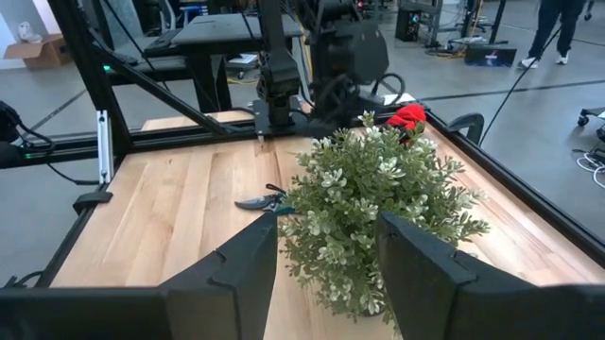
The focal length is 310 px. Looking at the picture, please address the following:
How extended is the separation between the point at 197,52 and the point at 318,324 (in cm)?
100.9

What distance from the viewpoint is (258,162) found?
639 millimetres

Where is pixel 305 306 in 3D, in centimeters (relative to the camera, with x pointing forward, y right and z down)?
(36.9, 0.7, 16.2)

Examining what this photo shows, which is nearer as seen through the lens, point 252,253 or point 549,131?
point 252,253

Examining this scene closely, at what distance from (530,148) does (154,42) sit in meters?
2.53

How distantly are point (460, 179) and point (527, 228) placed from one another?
13.4 cm

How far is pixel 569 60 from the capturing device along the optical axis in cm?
387.3

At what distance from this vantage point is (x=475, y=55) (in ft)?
12.63

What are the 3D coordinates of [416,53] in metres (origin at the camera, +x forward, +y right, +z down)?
(4.480, 1.714, -1.748)

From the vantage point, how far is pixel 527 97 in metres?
3.01

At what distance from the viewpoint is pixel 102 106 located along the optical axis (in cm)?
62.4

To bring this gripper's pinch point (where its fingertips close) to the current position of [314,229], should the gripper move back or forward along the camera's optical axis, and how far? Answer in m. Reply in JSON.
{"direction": "forward", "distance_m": 0.133}

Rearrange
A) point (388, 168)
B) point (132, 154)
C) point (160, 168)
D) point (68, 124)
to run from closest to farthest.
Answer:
point (388, 168)
point (160, 168)
point (132, 154)
point (68, 124)

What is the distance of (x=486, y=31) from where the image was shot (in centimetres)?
447.4

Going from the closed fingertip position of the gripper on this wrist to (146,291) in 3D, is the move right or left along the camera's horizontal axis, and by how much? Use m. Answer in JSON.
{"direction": "left", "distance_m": 0.028}

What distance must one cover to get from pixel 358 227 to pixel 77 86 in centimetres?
475.6

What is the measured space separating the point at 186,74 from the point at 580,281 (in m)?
1.16

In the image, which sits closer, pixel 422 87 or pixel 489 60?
pixel 422 87

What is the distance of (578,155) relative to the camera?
2.13m

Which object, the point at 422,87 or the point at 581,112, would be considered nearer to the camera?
the point at 581,112

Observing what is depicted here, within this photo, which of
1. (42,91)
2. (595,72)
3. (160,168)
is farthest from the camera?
(42,91)

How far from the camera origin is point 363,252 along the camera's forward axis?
0.794ft

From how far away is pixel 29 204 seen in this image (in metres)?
1.95

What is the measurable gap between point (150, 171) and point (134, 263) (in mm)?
248

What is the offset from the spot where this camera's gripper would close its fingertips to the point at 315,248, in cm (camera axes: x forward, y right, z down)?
(14.4, 0.2, 4.5)

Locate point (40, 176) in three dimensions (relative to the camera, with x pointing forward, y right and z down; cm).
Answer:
(222.5, -190.6, 2.9)

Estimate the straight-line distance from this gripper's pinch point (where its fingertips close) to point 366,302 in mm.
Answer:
157
